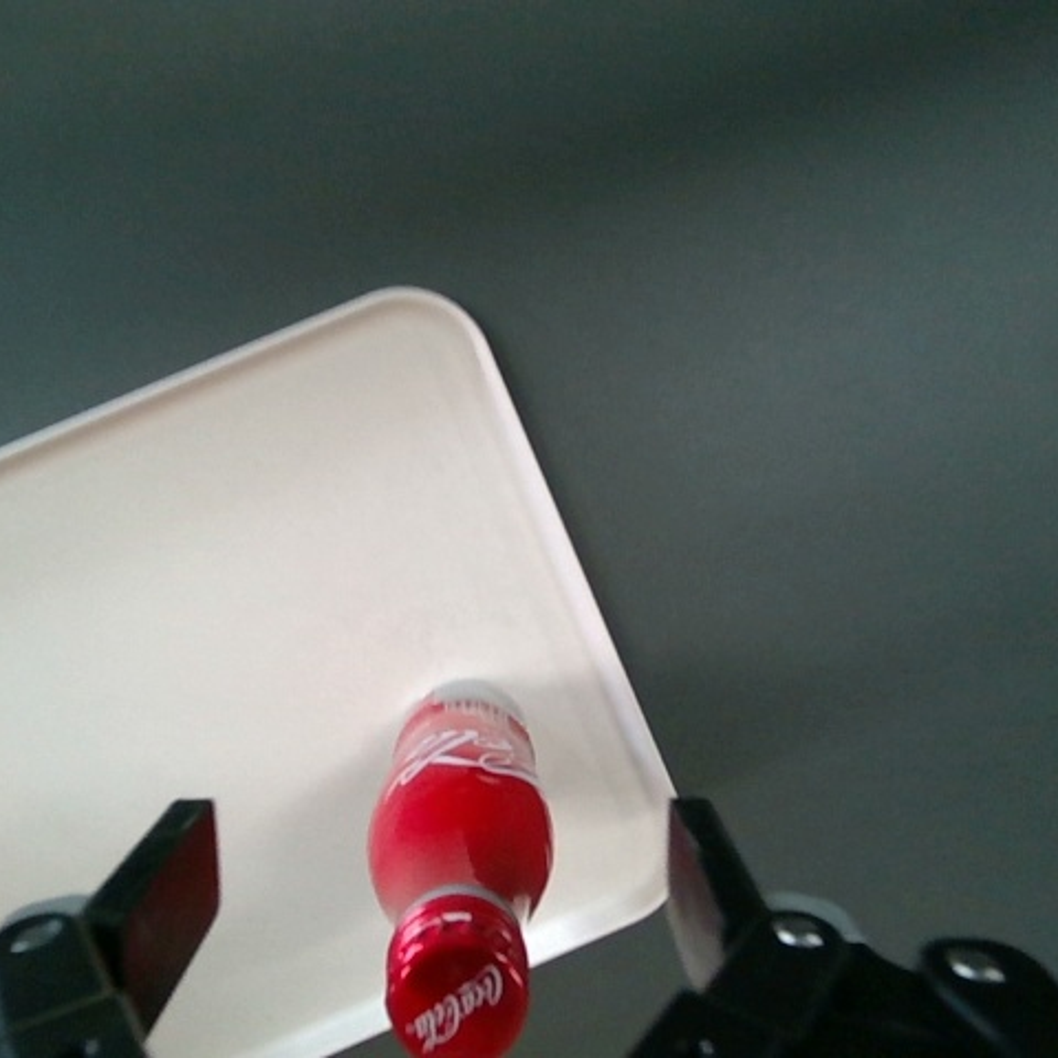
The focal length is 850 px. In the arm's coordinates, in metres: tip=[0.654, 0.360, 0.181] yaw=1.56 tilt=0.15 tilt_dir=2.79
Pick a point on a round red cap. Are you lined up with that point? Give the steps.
Round red cap: pixel (459, 968)
Going straight down, the gripper lands at: (442, 670)
Offset right in the image ≈ 0.004 m
Offset up in the image ≈ -0.035 m
Image right, in the arm's axes = (cos(yaw), sin(yaw)) = (cos(1.56), sin(1.56)) = (0.011, 1.000)
Image up, in the arm's axes = (-sin(yaw), cos(yaw)) = (-1.000, 0.011)
Move = offset right · image right + offset up · image up = 0.004 · (0.011, 1.000) + (-0.035) · (-1.000, 0.011) = (0.035, 0.004) m
New position = tip + move = (0.654, 0.360) + (0.035, 0.004) = (0.689, 0.364) m
Distance to move = √(0.035² + 0.004²) = 0.035 m
Lined up (within 0.02 m)? 0.035 ≥ 0.02, so no
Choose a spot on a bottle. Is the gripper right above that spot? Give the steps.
Bottle: pixel (459, 832)
Going straight down, the gripper lands at: (442, 670)
Offset right in the image ≈ 0.005 m
Offset up in the image ≈ -0.023 m
Image right, in the arm's axes = (cos(yaw), sin(yaw)) = (cos(1.56), sin(1.56)) = (0.011, 1.000)
Image up, in the arm's axes = (-sin(yaw), cos(yaw)) = (-1.000, 0.011)
Move = offset right · image right + offset up · image up = 0.005 · (0.011, 1.000) + (-0.023) · (-1.000, 0.011) = (0.023, 0.005) m
New position = tip + move = (0.654, 0.360) + (0.023, 0.005) = (0.677, 0.365) m
Distance to move = √(0.023² + 0.005²) = 0.024 m
Lined up (within 0.02 m)? 0.024 ≥ 0.02, so no
